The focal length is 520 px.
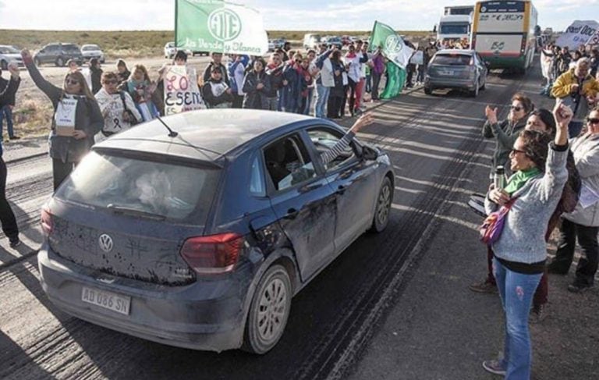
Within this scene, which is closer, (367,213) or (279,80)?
(367,213)

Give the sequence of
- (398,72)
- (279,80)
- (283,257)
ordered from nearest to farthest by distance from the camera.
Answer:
(283,257) → (279,80) → (398,72)

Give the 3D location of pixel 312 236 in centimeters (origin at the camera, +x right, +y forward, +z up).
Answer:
(11, 428, -39)

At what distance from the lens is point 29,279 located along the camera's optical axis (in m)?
4.89

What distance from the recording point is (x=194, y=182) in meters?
3.51

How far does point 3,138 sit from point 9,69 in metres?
5.66

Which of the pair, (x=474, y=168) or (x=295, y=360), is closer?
(x=295, y=360)

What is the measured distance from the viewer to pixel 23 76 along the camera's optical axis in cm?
2820

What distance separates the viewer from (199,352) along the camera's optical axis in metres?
3.86

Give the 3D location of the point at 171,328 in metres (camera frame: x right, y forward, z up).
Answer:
(-0.82, 3.33, -0.89)

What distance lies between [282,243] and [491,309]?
6.95 ft

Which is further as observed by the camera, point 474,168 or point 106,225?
point 474,168

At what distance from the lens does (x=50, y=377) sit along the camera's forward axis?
3.53 meters

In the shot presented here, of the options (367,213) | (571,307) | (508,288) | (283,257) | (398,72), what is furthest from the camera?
(398,72)

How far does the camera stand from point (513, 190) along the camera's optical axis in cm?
338

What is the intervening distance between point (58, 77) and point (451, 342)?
2842 centimetres

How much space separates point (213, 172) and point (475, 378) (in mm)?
2345

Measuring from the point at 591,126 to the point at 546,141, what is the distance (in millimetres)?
1690

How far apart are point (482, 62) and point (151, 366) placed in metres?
20.4

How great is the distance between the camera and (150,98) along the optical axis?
8680 mm

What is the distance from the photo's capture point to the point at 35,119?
1429 centimetres

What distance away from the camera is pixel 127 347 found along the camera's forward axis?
153 inches

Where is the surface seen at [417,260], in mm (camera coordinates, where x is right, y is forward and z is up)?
(1276, 5578, -758)
